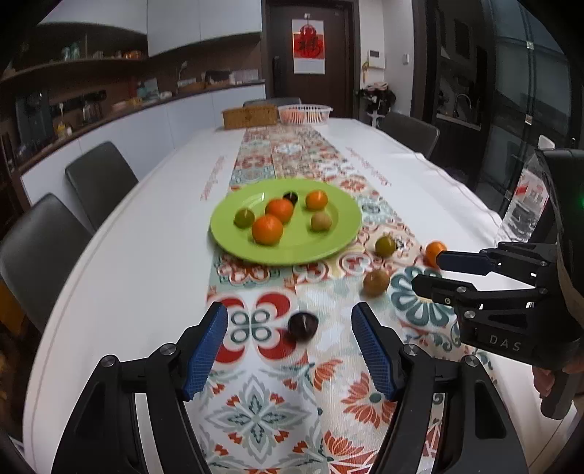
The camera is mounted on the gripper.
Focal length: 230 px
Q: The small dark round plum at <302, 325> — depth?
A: It's roughly 7.3 in from the lens.
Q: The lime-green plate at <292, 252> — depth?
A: It's roughly 10.5 in from the lens.
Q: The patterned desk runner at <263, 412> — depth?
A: It's roughly 5.7 in from the lens.
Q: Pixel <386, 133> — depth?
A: It's roughly 31.9 in from the lens.
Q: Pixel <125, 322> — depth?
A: It's roughly 8.1 in from the lens.
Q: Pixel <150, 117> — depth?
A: It's roughly 49.0 in from the lens.
